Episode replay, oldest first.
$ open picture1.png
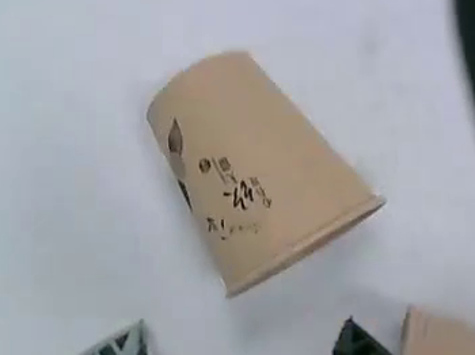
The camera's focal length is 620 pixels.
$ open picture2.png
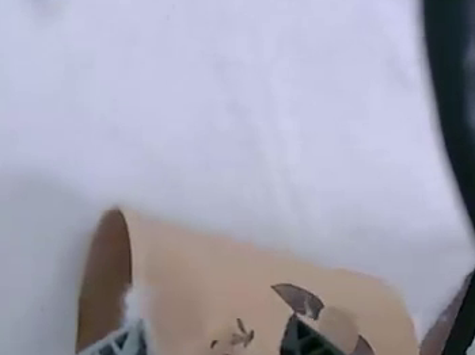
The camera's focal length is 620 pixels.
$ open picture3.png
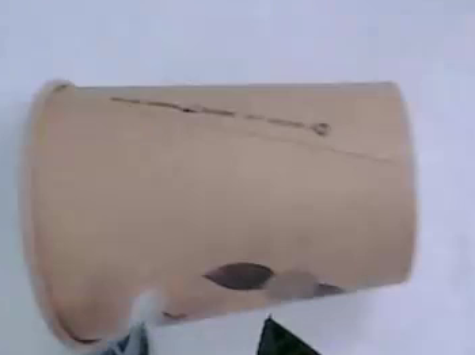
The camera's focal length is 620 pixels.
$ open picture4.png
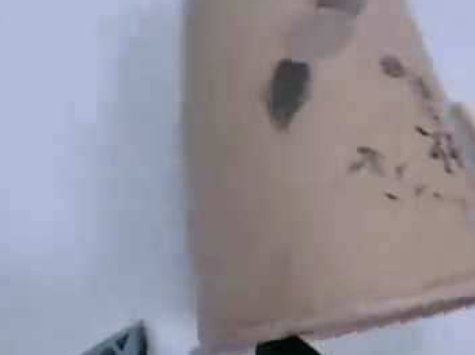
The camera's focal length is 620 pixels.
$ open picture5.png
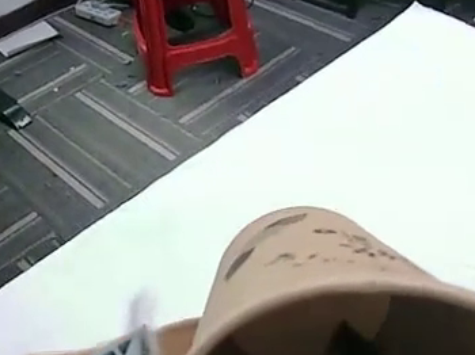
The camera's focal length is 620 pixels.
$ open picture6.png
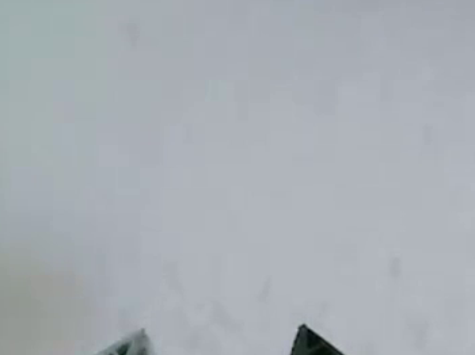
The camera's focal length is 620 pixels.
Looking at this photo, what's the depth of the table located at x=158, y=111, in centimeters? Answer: 30.1 centimeters
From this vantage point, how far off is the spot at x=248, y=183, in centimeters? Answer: 28.7 centimeters
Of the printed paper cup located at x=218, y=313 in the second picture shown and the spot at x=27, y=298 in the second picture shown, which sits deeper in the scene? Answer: the spot at x=27, y=298 in the second picture shown
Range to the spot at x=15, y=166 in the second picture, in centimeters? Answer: 16.7 centimeters
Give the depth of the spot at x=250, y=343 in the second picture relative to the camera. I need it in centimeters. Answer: 14.2 centimeters
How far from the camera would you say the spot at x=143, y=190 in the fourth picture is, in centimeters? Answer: 17.5 centimeters
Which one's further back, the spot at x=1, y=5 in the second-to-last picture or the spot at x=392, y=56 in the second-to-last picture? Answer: the spot at x=1, y=5 in the second-to-last picture
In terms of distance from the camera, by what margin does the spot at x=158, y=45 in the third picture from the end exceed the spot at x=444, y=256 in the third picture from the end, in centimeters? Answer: 5.4 centimeters
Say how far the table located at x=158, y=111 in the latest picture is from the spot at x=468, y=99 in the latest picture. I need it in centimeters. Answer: 15.0 centimeters
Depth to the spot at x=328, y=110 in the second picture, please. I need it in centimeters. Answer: 18.9 centimeters
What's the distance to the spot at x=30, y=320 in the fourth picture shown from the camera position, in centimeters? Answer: 18.5 centimeters
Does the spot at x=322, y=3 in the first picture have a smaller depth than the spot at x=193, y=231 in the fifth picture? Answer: yes
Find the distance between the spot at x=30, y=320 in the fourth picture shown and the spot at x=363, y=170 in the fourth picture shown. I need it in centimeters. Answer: 12.0 centimeters
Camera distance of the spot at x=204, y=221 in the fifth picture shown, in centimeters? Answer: 41.2 centimeters
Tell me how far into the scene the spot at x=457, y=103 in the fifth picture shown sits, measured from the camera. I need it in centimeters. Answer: 47.1 centimeters
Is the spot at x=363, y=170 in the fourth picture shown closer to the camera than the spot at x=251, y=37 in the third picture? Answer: yes
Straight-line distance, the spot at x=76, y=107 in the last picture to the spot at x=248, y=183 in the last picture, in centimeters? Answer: 9.2 centimeters
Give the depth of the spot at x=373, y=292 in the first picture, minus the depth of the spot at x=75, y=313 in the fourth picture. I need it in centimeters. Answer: 8.8 centimeters
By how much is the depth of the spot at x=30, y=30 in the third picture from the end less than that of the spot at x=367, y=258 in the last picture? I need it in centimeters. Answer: 10.3 centimeters
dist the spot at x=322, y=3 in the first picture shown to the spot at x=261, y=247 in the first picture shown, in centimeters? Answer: 10.3 centimeters
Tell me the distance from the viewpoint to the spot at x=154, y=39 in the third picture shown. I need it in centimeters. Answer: 17.6 centimeters
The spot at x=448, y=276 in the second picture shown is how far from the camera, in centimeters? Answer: 22.7 centimeters
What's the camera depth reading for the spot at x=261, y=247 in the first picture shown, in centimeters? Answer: 22.3 centimeters
